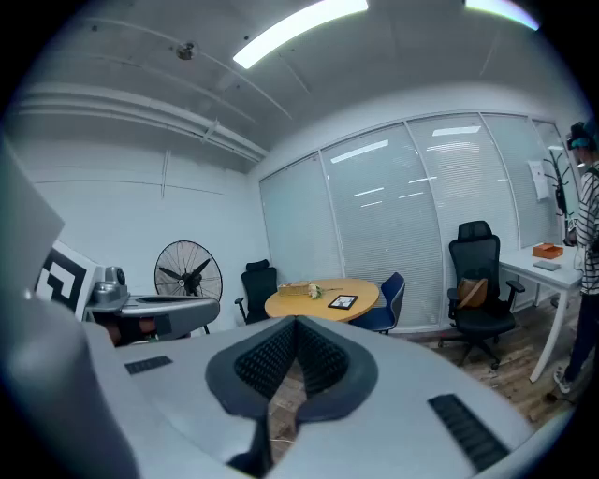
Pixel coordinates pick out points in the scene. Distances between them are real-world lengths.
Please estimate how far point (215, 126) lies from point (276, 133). 98.5 centimeters
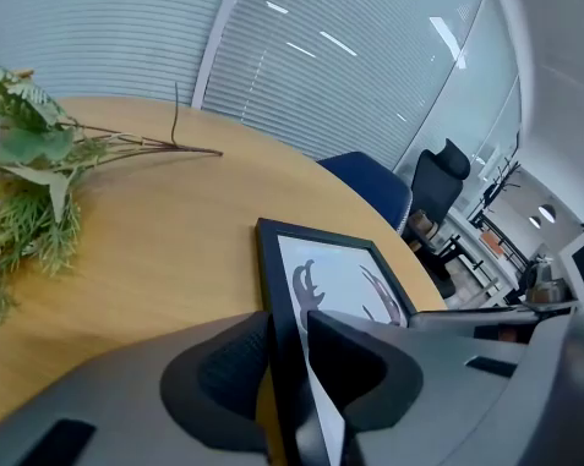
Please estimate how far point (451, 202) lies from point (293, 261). 143.6 centimeters
